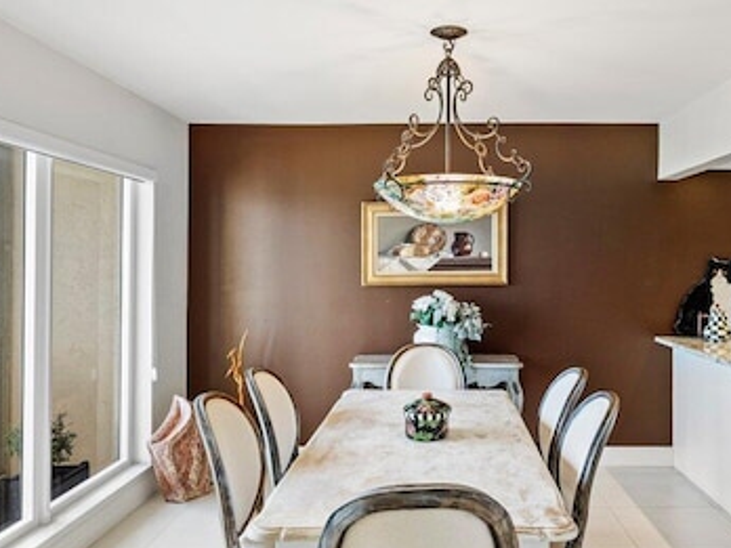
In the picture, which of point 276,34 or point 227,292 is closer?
point 276,34

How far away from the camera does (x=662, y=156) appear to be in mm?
4766

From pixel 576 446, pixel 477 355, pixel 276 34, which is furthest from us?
pixel 477 355

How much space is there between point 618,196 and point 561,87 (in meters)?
1.26

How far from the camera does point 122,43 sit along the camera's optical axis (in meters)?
3.31

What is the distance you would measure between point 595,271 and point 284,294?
2181 millimetres

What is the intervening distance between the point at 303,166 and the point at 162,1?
233 centimetres

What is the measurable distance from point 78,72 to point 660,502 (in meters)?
4.00

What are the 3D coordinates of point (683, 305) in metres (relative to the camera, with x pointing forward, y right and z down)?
(4.76, 2.18, 0.22)

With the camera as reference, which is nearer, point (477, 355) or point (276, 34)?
point (276, 34)

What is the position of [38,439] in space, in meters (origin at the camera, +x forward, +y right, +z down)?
(3.51, -1.56, 0.80)

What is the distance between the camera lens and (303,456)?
8.44 feet

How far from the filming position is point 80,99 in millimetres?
3675

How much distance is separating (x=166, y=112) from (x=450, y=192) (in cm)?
280

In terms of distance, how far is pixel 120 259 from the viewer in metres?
4.51

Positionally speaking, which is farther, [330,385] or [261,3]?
[330,385]

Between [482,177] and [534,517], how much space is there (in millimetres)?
1214

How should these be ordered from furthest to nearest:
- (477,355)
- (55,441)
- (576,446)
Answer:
(477,355) → (55,441) → (576,446)

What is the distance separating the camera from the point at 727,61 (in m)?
3.37

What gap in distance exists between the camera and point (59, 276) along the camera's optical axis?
12.6 feet

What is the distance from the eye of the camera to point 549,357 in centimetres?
490

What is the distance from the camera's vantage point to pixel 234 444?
2.50m

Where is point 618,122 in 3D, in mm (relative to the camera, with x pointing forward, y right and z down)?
(4839, 1750, -1043)
